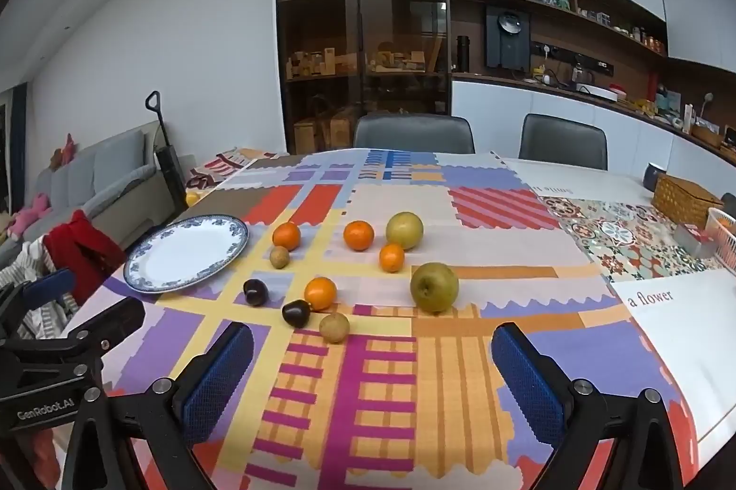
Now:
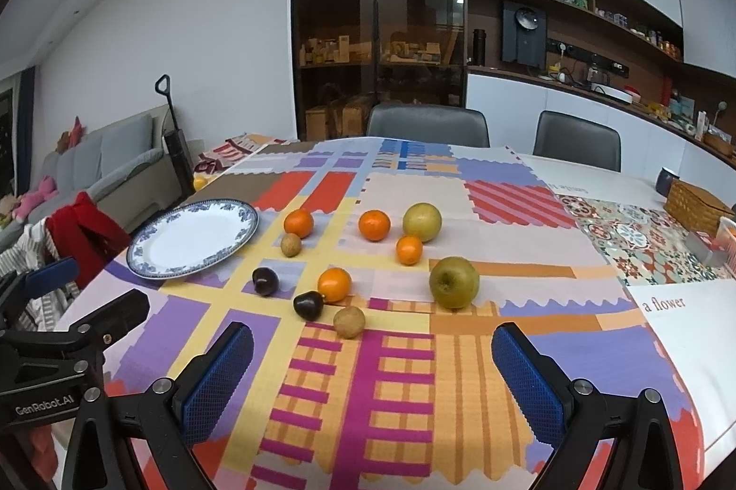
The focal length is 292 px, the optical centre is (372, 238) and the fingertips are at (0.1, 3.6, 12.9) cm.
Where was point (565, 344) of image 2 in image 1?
[548, 343]
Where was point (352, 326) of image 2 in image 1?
[336, 332]
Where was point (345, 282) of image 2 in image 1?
[330, 290]
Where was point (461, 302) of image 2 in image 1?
[441, 305]
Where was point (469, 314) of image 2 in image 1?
[451, 317]
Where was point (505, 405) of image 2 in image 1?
[486, 402]
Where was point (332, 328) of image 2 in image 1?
[318, 334]
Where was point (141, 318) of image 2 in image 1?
[137, 324]
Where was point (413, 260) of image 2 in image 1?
[396, 267]
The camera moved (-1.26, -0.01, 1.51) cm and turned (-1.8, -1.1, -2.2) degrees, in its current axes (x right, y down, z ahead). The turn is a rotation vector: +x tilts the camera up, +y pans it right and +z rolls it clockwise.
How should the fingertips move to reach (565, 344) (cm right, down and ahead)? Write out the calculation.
In image 1: (548, 343)
Lens distortion: too large to triangulate
Depth by eye ≈ 22.2 cm
Right of the camera ≈ 18.5 cm
Down from the camera ≈ 10.2 cm
From the fingertips = (right, down, depth) - fingertips = (18.5, 10.2, 22.2) - (0.1, 3.6, 12.9) = (18.4, 6.6, 9.3) cm
If I closed now, would that point be between the fingertips? no
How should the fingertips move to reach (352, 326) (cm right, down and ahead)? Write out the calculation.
In image 1: (336, 332)
Lens distortion: small
Without the rotation = (336, 332) rotated by (1.8, 1.1, 2.2) degrees = (339, 320)
Parallax in x = 339 - 352 = -13 px
Pixels from centre = 339 - 372 = -33 px
Depth = (focal length * move right - pixels from centre * move ahead) / parallax = (292 * (-1.26) - (-33) * 1.51) / (-13) = (-367.92 - (-49.83)) / (-13) = -318.09 / (-13) = 24.5 cm
Right of the camera ≈ -1.8 cm
Down from the camera ≈ 7.7 cm
From the fingertips = (right, down, depth) - fingertips = (-1.8, 7.7, 24.5) - (0.1, 3.6, 12.9) = (-1.9, 4.1, 11.6) cm
If I closed now, would that point be between the fingertips? no
